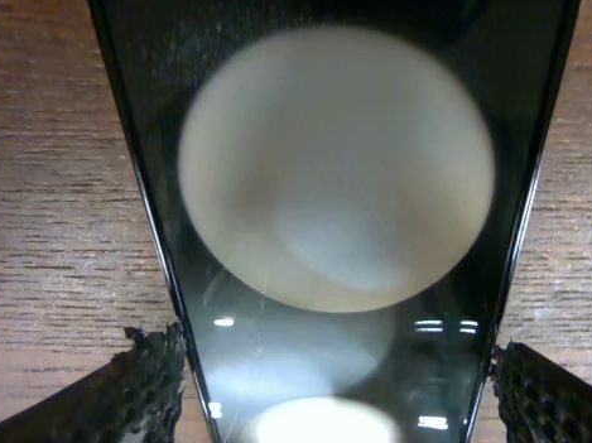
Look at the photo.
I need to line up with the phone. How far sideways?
right 1.2 centimeters
